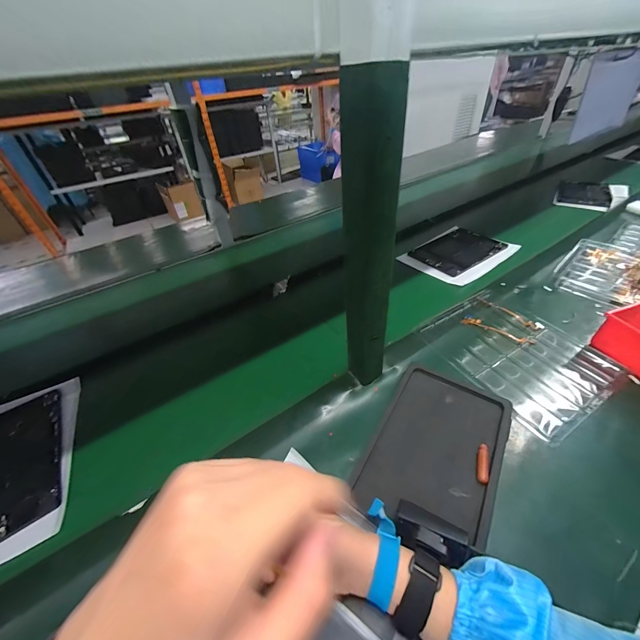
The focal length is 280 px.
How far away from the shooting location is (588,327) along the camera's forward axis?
0.55 meters

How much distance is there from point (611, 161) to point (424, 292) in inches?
52.76

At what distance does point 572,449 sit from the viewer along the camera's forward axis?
38.3 centimetres

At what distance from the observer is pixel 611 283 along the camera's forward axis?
620mm

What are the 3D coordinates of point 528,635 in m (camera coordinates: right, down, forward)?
(0.154, 0.233, 0.208)

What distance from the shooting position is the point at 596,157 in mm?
1284

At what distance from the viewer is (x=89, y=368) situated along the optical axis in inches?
22.59

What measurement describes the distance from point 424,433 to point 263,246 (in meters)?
0.86

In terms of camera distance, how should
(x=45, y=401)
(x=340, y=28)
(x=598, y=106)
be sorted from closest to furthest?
(x=340, y=28)
(x=45, y=401)
(x=598, y=106)

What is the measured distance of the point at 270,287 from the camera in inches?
30.58

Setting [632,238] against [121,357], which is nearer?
[121,357]

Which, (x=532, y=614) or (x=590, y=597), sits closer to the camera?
(x=532, y=614)

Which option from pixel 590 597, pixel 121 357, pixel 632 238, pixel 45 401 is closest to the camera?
pixel 590 597

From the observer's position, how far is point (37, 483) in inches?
15.44

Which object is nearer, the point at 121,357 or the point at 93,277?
the point at 121,357

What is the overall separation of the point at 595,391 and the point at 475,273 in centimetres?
34.5

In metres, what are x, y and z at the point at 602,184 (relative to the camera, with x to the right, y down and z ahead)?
(1.054, -0.506, 1.052)

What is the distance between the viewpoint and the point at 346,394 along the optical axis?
465 mm

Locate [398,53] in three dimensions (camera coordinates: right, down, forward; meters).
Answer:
(0.060, -0.204, 0.216)

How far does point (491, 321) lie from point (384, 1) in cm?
53.1

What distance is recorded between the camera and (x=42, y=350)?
0.74 metres

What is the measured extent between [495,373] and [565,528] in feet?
0.71

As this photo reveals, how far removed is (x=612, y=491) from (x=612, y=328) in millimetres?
269
